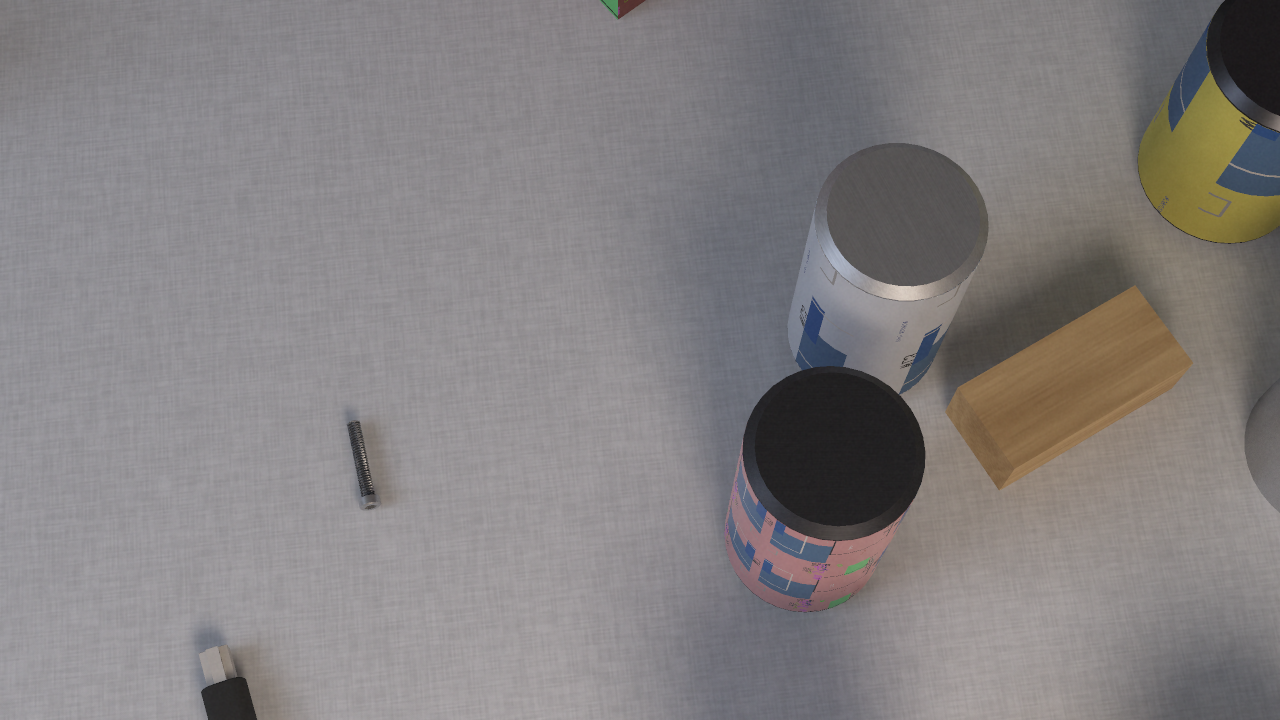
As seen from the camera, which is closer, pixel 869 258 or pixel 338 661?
pixel 869 258

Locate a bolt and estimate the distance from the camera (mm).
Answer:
(362, 468), 754 mm

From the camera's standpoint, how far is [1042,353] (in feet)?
2.465

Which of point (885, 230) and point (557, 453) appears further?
point (557, 453)

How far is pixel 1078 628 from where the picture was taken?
0.741m

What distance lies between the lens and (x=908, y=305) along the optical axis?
2.196 ft

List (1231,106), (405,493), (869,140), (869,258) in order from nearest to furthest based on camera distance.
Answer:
(869,258) < (1231,106) < (405,493) < (869,140)

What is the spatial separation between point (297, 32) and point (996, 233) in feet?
1.107

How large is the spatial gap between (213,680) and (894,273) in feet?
1.034

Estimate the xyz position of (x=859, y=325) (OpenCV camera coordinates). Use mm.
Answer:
(86, -13, 695)

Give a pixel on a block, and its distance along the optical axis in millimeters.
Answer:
(1067, 387), 746 millimeters

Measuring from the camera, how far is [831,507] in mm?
632

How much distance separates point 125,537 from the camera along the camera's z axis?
2.460 ft

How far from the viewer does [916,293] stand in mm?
664

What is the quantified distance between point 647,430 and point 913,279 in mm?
157

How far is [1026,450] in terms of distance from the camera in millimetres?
736

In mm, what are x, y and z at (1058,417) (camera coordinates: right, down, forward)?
(174, 24, 741)

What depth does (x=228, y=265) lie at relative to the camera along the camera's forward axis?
0.795m

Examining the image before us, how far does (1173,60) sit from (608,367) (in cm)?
30.7
